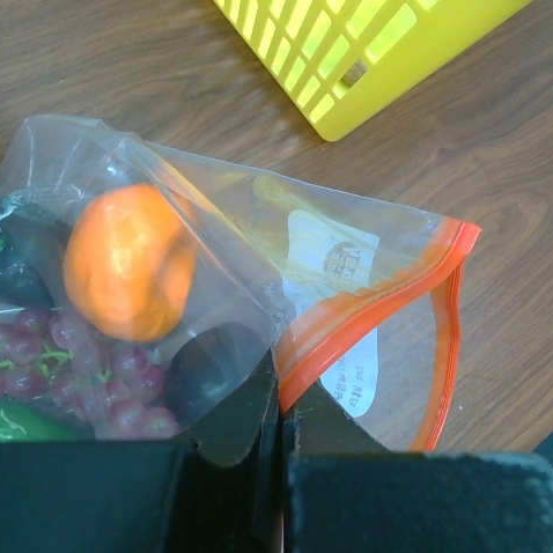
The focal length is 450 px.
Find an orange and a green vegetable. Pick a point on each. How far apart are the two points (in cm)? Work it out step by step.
Orange: pixel (131, 253), depth ≈ 22.5 cm
Green vegetable: pixel (2, 421), depth ≈ 21.6 cm
Offset in the image plane ≈ 10.1 cm
Depth offset = 22.5 - 21.6 = 0.9 cm
Straight-line distance = √(offset in the image plane² + depth offset²) = √(10.1² + 0.9²) = 10.1 cm
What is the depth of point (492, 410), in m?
0.362
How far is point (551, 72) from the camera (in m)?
0.418
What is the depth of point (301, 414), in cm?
9.3
